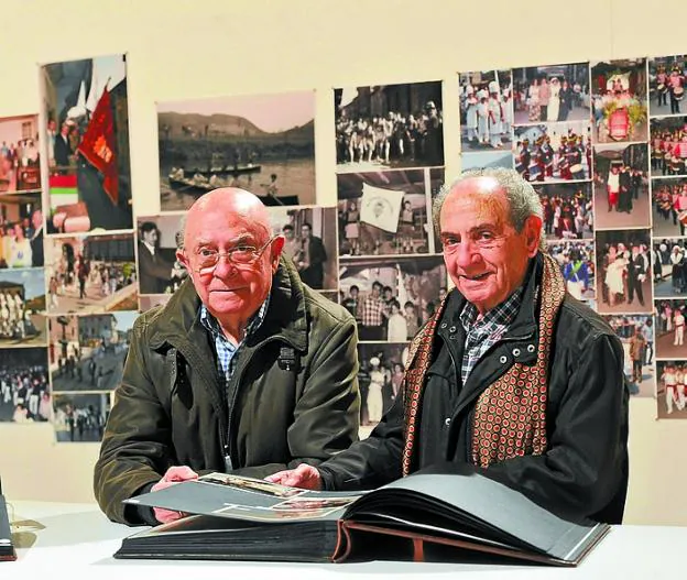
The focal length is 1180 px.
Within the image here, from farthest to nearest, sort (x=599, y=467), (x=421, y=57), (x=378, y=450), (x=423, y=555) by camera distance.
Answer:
(x=421, y=57), (x=378, y=450), (x=599, y=467), (x=423, y=555)

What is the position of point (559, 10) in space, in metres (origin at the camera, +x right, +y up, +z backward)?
(0.73, 0.95, -4.02)

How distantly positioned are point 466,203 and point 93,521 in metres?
1.02

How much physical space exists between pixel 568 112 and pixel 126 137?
5.52 feet

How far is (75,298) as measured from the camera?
15.4ft

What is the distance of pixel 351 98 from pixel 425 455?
2.02 metres

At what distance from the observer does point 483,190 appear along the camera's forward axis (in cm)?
251

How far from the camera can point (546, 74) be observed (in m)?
4.06

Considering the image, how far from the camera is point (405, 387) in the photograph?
2.63 meters

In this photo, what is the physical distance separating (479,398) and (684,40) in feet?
6.50

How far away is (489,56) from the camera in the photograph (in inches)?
162

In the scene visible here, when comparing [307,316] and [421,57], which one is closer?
[307,316]

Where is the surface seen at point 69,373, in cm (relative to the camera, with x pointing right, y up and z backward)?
(-108, -33, -469)

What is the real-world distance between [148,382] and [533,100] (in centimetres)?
186

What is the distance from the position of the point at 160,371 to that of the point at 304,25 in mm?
1852

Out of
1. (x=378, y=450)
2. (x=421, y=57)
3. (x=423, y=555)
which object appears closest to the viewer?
(x=423, y=555)

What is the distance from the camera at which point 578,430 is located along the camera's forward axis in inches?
86.8

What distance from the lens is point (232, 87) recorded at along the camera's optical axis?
441cm

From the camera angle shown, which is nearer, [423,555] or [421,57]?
[423,555]

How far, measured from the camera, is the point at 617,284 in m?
4.05

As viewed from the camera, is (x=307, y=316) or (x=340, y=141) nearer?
(x=307, y=316)

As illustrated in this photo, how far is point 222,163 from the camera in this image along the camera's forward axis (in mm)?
4441

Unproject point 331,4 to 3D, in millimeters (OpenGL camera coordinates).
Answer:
(-42, 1026, -4262)
